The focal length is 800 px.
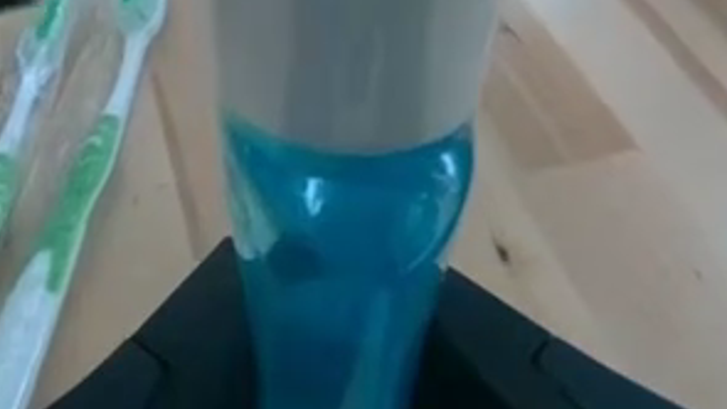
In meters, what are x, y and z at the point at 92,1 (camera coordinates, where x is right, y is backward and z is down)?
(-0.088, -0.247, -0.066)

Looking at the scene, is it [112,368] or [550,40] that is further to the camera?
[550,40]

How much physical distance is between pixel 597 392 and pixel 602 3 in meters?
0.244

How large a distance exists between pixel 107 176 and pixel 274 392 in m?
0.139

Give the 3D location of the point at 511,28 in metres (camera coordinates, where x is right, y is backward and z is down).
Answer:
(0.049, -0.273, -0.060)

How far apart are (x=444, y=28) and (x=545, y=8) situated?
9.65 inches

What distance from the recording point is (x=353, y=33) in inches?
1.95

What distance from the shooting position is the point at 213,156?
21.9 centimetres

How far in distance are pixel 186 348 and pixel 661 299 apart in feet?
0.542

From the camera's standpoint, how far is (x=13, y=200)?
0.638 ft

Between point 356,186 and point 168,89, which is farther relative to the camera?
point 168,89

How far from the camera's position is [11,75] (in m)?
0.226

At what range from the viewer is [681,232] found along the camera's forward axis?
0.226m

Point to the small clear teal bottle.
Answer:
[353,163]

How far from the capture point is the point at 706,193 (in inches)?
9.32

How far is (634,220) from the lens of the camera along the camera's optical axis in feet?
0.745

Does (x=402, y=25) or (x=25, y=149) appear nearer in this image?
(x=402, y=25)

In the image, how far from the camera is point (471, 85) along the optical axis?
57mm
